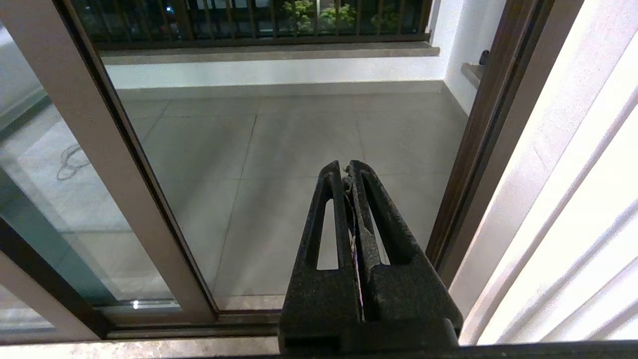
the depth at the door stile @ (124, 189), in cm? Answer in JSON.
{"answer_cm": 60.5}

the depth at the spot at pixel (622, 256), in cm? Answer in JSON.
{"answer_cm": 35.7}

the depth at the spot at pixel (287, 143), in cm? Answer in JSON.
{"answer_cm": 167.1}

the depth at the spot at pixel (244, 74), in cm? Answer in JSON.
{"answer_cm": 224.9}

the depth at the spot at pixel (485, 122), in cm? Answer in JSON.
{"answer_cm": 51.1}

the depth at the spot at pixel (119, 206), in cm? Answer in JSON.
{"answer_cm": 63.3}

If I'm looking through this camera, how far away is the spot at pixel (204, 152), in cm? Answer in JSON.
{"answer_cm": 166.3}

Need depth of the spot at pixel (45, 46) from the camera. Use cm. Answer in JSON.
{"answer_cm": 42.6}

